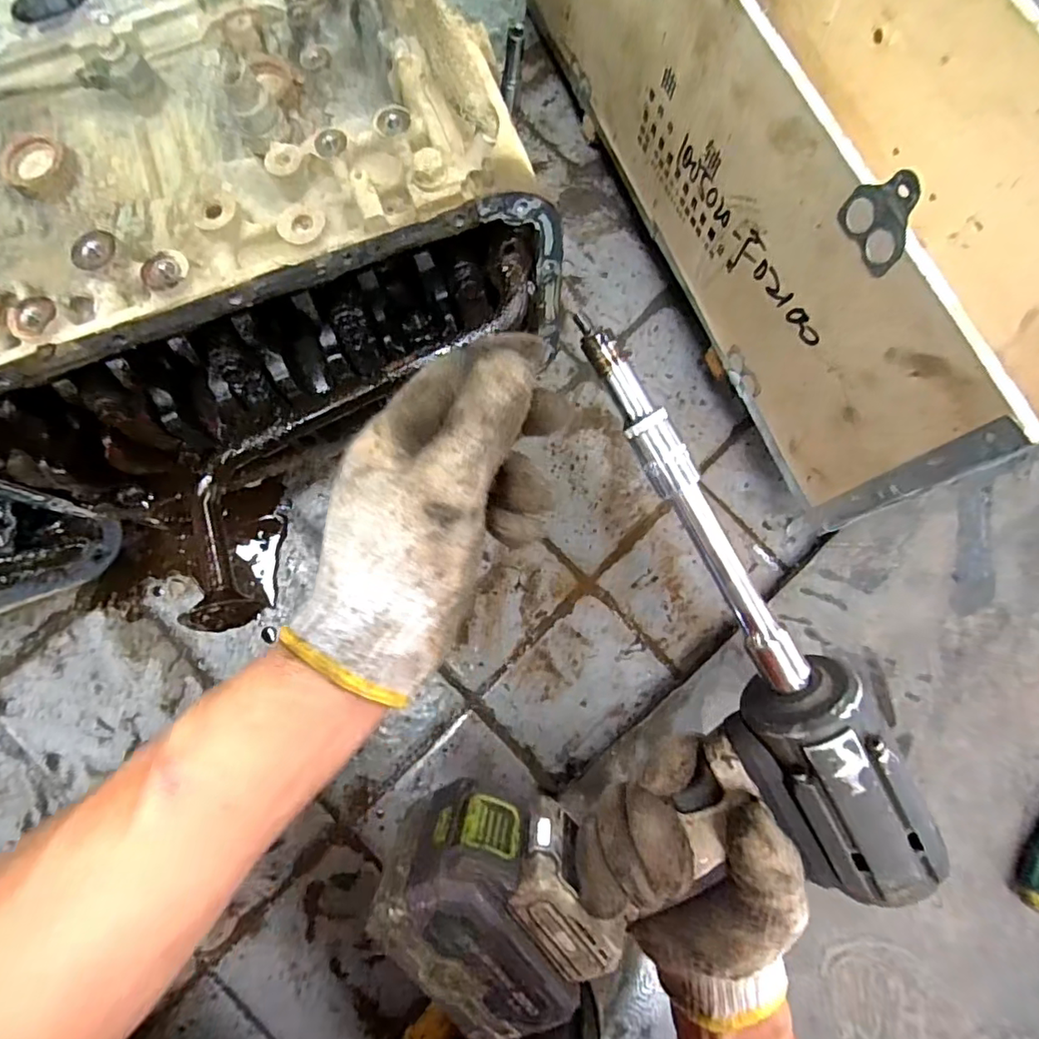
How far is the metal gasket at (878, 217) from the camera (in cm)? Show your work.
Opposite edges: (878, 183), (878, 277)
Actual size ≈ 5.3 cm
Size in the image = 277 - 183 = 94 px
Focal length ≈ 550 px
Depth = focal length × actual size / size in the image = 550 × 5.3 / 94 = 31.0 cm
